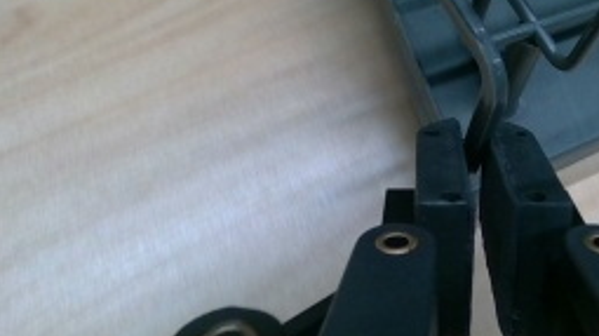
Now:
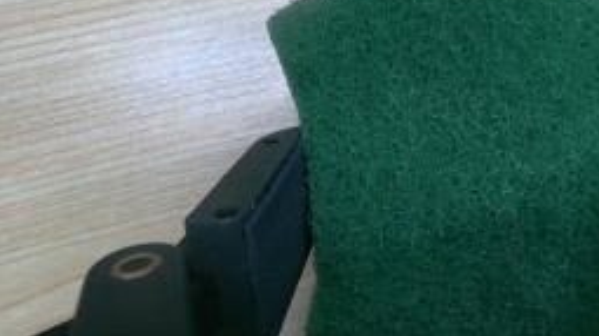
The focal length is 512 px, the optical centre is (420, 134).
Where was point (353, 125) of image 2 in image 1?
out of view
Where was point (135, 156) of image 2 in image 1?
out of view
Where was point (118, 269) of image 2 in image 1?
on the gripper
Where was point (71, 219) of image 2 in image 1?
out of view
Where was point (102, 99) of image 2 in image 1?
out of view
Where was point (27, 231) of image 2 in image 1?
out of view
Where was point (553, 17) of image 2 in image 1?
out of view
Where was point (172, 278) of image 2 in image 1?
on the gripper
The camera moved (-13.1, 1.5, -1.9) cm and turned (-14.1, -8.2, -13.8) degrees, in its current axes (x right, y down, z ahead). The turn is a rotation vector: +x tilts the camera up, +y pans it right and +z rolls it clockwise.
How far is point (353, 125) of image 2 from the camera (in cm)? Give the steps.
In image 1: out of view, so can't triangulate
Depth by eye ≈ 8.2 cm
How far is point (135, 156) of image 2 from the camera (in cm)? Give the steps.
In image 1: out of view, so can't triangulate
Depth by eye ≈ 12.6 cm
